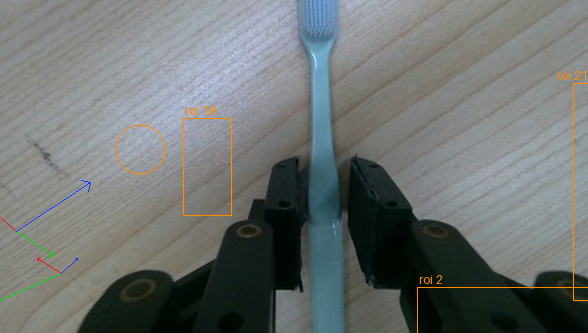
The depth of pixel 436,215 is 114 millimetres.
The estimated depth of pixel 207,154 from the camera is 109 millimetres.
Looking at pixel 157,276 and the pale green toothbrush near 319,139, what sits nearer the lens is pixel 157,276.
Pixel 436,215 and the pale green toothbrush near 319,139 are 55 millimetres apart.
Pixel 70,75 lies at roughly 102 millimetres from the camera.
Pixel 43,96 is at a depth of 104 millimetres.
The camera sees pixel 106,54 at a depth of 101 millimetres.
